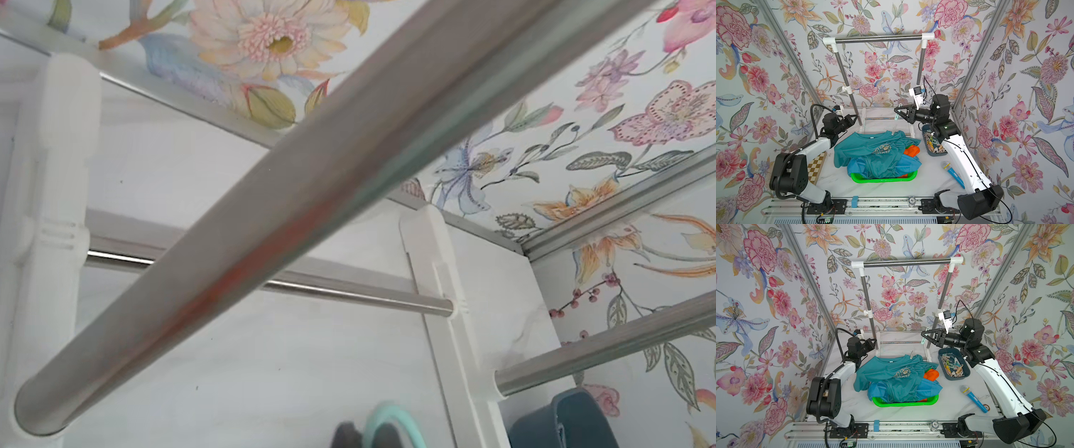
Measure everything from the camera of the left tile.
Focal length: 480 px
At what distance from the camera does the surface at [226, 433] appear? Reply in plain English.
Along the camera's viewing axis, the surface at [226, 433] is 31 centimetres out.
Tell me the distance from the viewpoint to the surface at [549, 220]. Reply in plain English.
The surface at [549, 220] has a depth from the camera of 85 centimetres.
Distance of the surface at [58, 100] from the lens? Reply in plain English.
Along the camera's viewing axis, the surface at [58, 100] is 27 centimetres out.
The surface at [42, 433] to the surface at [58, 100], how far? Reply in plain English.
The real-world distance between the surface at [42, 433] and the surface at [58, 100] is approximately 16 centimetres.
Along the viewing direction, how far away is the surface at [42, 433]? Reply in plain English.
Along the camera's viewing axis, the surface at [42, 433] is 19 centimetres out.
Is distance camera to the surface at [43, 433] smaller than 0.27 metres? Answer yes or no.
Yes.
